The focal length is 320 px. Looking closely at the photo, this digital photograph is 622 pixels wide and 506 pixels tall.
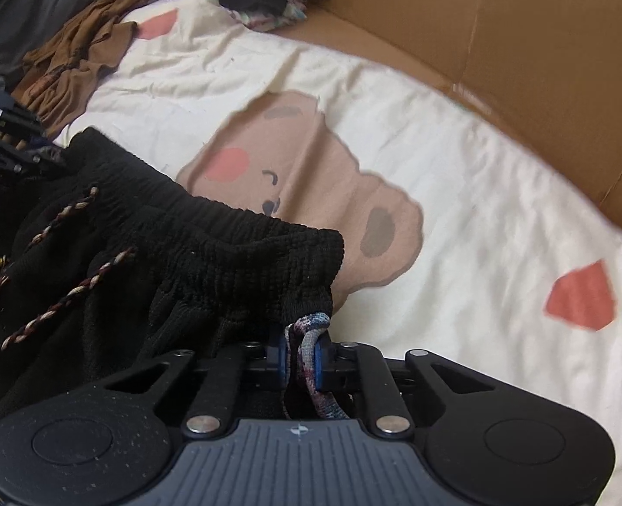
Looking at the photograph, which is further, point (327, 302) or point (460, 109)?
point (460, 109)

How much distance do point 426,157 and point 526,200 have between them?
0.282ft

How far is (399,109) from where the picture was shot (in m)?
0.258

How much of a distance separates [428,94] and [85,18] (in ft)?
1.769

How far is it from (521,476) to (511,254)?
182mm

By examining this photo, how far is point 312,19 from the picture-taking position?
1.396 feet

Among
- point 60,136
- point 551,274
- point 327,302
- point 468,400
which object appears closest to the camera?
point 468,400

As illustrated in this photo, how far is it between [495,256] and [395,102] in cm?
16.1

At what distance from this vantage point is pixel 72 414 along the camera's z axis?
4.9 cm

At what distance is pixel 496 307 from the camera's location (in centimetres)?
17.1

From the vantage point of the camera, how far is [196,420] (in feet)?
0.184

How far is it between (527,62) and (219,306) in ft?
1.052

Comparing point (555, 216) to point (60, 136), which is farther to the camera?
point (60, 136)

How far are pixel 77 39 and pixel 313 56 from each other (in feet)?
1.291

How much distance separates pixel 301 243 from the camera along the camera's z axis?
141mm

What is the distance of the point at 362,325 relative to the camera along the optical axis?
0.173 meters

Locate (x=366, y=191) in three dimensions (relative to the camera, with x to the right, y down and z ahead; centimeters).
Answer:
(3.7, -4.1, 21.6)

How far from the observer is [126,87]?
0.309 metres

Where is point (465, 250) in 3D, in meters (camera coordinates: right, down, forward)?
(0.097, -0.002, 0.190)

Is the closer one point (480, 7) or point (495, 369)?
point (495, 369)

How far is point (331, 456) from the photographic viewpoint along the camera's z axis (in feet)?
0.163

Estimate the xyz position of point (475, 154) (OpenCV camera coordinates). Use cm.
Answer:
(13.3, -7.9, 23.2)

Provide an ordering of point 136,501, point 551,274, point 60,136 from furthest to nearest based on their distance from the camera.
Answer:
1. point 60,136
2. point 551,274
3. point 136,501
